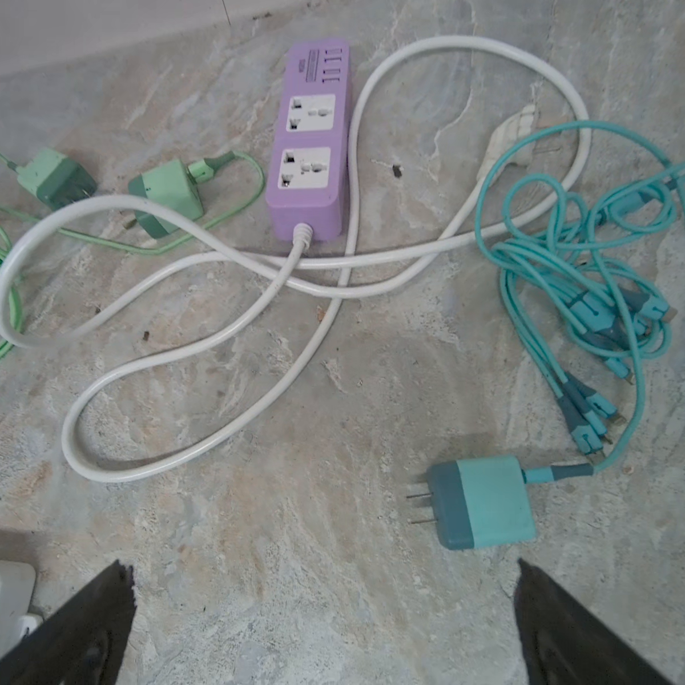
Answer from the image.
Suppose the fingertips of the gripper sit at the origin. Along the camera axes, x right, y down, z forward, where is the purple power strip, in inches?
(-0.3, -6.6, 6.4)
vector from the fingertips to the teal plug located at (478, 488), camera axes (x right, y down, z forward), in inches?
(3.3, 0.3, 4.1)
